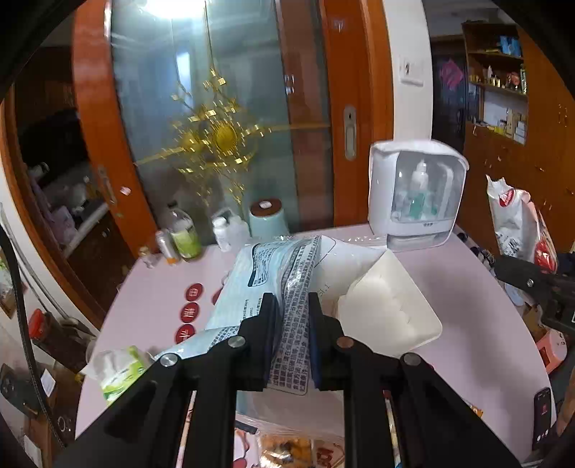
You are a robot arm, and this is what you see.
The additional distance from the camera to the white bin near (391, 313), beyond the pale blue packet near (266, 277), is twenty-nine centimetres.
Depth-wise, of the surface at (436, 136) and the surface at (206, 358), the nearer is the surface at (206, 358).
Of the surface at (212, 244) and the surface at (321, 377), the camera is farther from the surface at (212, 244).
Looking through the camera, the surface at (427, 217) is about fifty centimetres away.
